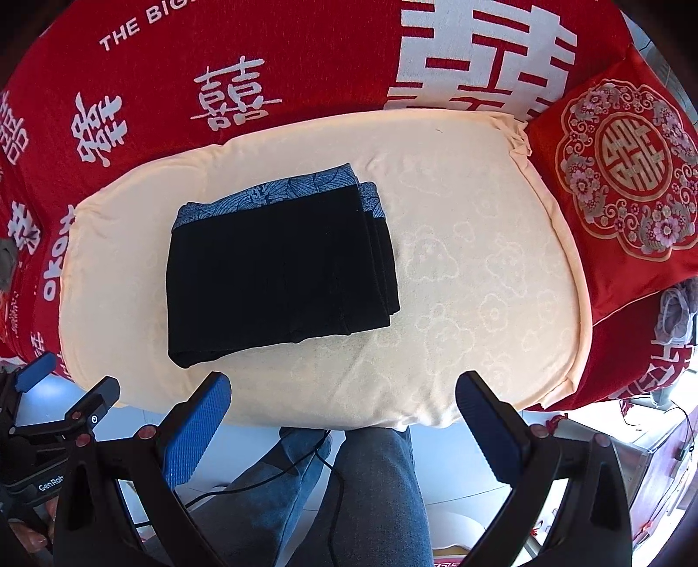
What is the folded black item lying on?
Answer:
A cream-coloured cloth-covered surface
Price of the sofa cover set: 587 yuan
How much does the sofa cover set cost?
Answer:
587 yuan
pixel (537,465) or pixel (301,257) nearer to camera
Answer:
pixel (537,465)
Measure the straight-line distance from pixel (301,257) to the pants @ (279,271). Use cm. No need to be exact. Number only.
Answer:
3
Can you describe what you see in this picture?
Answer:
A folded black fabric item with a blue patterned edge lies on a cream cloth, with red fabric bearing white Chinese characters behind it, a red embroidered cushion to the right, and gripper jaws and someone's jeans-clad legs in the foreground.
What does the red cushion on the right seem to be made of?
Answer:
It seems to be made of shiny, satin-like fabric with embroidery on it.
